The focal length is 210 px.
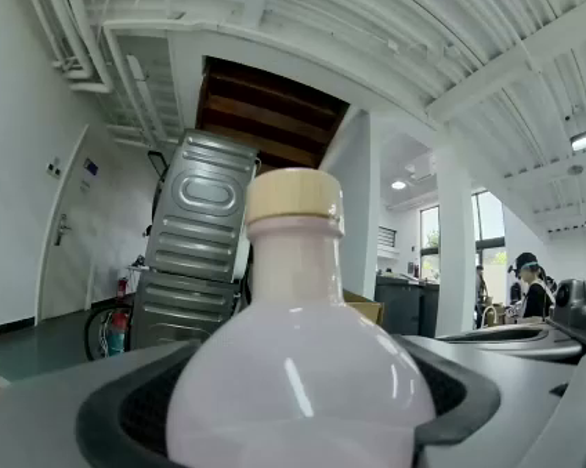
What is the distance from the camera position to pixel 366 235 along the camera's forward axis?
135.8cm

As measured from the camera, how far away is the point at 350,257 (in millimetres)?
1482

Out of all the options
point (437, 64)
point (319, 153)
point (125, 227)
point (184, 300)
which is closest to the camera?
point (184, 300)

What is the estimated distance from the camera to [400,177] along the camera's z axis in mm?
3294

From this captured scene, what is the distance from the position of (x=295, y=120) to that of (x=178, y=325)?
1.870 metres

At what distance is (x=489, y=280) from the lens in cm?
365.1

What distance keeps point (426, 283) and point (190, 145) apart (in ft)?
6.653

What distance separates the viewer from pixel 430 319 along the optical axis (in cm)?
159.7

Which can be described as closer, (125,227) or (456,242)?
(456,242)

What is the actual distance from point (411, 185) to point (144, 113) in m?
4.071

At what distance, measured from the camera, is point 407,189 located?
358.3cm

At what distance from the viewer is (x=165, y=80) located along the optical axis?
5.301ft

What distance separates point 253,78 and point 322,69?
60.9cm

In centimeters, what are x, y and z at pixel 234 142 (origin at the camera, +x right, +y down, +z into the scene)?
(-35.5, -55.0, 118.2)

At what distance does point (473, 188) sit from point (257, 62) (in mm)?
5911

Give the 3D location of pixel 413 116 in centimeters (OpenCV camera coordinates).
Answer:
(102.4, -101.2, 149.7)

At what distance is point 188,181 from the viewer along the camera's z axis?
3.492 ft

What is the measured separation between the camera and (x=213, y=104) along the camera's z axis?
5.258 feet

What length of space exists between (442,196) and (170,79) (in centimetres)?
282.8

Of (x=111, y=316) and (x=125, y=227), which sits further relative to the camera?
(x=125, y=227)

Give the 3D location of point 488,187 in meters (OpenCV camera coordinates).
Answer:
(2.586, -0.640, 2.117)

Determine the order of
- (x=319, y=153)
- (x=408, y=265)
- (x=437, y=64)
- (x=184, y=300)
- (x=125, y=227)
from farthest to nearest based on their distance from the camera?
1. (x=408, y=265)
2. (x=125, y=227)
3. (x=319, y=153)
4. (x=437, y=64)
5. (x=184, y=300)
